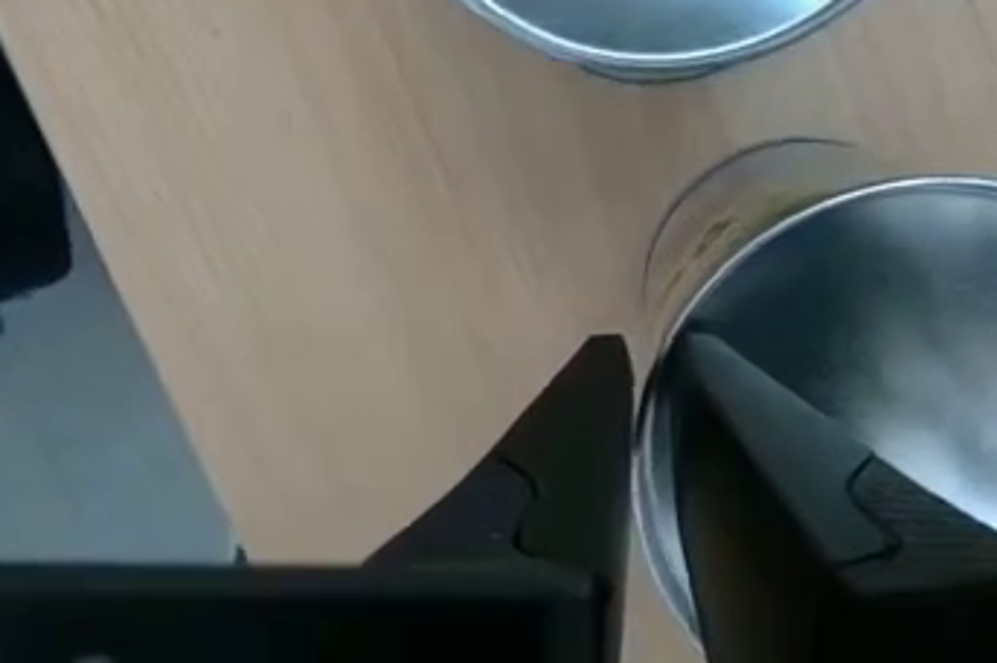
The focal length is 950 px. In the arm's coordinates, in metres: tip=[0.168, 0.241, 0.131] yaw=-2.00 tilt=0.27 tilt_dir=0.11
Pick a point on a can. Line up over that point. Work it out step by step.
Can: at (972, 318)
Spot straight below the gripper: (673, 246)
Error right in the image ≈ 0.033 m
Error up in the image ≈ 0.009 m, ignoring height (the point only appears below the landing spot because of the viewpoint)
Image right, in the arm's axes = (cos(yaw), sin(yaw)) = (cos(-2.00), sin(-2.00)) = (-0.416, -0.909)
Image up, in the arm's axes = (-sin(yaw), cos(yaw)) = (0.909, -0.416)
Move = error right × image right + error up × image up = 0.033 × (-0.416, -0.909) + 0.009 × (0.909, -0.416) = (-0.006, -0.034) m
Target = tip + move = (0.168, 0.241) + (-0.006, -0.034) = (0.162, 0.207) m
Length of the move = √((-0.006)² + (-0.034)²) = 0.035 m
Lined up to begin with (within 0.02 m)? 0.035 ≥ 0.02, so no
